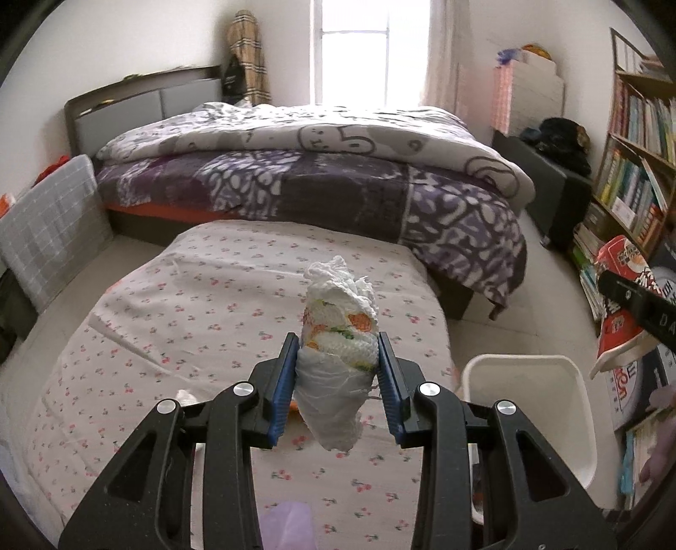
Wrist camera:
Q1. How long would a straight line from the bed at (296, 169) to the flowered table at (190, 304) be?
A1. I'd say 37.3 cm.

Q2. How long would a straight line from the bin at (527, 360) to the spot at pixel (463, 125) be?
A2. I'd say 146.5 cm.

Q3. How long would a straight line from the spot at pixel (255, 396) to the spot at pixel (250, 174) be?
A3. I'd say 59.7 cm.

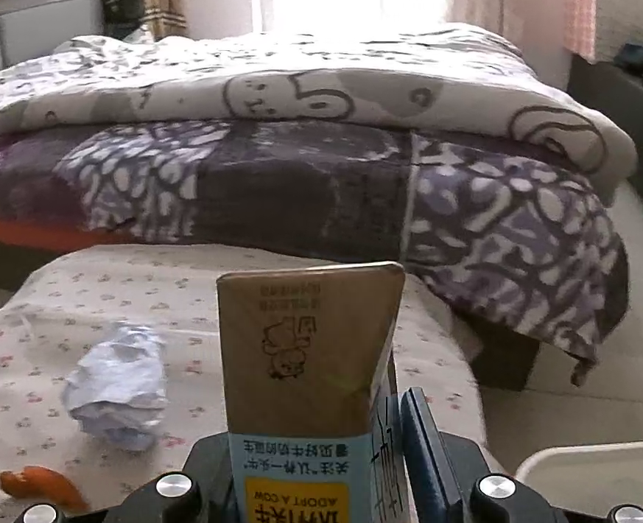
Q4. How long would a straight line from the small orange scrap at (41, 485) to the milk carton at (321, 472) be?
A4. I'd say 31.1 cm.

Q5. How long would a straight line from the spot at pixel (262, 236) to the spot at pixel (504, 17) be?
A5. I'd say 211.0 cm.

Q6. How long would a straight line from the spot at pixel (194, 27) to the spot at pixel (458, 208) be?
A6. I'd say 265.2 cm.

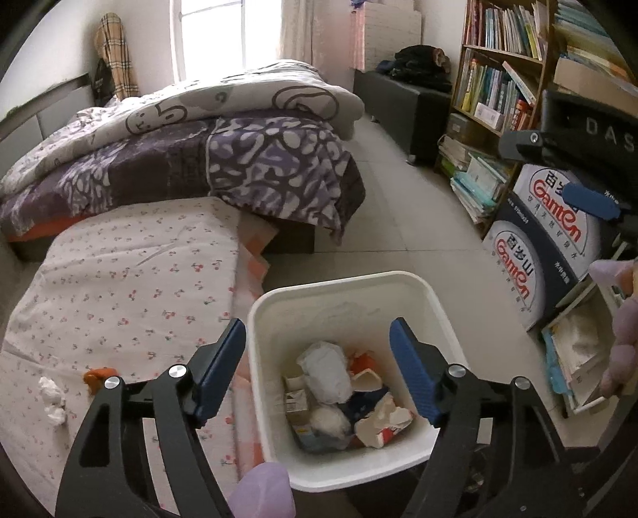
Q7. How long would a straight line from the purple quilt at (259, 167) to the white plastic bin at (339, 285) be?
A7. I'd say 27.0 cm.

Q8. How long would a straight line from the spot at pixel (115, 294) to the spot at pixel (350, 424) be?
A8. I'd say 41.3 cm.

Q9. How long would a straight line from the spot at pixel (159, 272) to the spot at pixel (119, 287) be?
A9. I'd say 7.3 cm.

